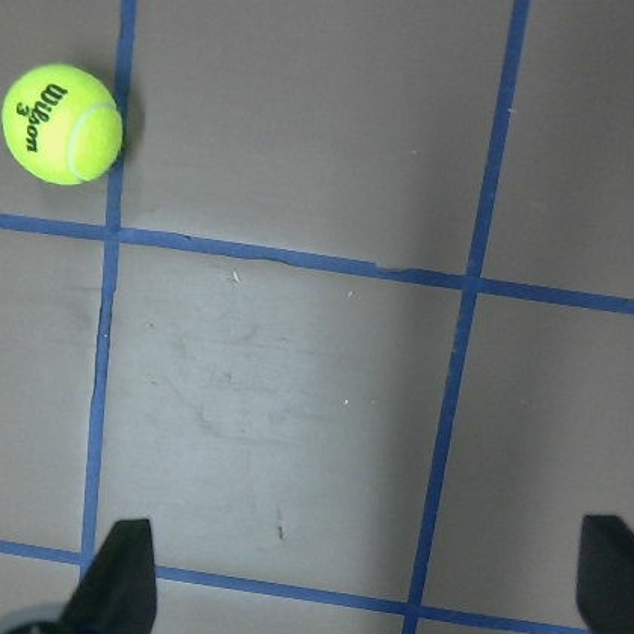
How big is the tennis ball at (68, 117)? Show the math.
True size ≈ 6.5 cm
Endpoints: (21, 165), (101, 85)
Apparent size = sqrt((101 - 21)^2 + (165 - 85)^2) = 113 px
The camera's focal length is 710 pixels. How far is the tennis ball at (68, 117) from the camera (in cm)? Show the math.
Distance = focal length * true size / apparent size = 710 * 6.5 / 113 = 40.8 cm
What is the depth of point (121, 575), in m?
0.122
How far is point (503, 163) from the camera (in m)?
0.442
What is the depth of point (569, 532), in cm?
48.9
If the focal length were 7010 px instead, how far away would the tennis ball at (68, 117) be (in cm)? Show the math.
Distance = focal length * true size / apparent size = 7010 * 6.5 / 113 = 403.2 cm
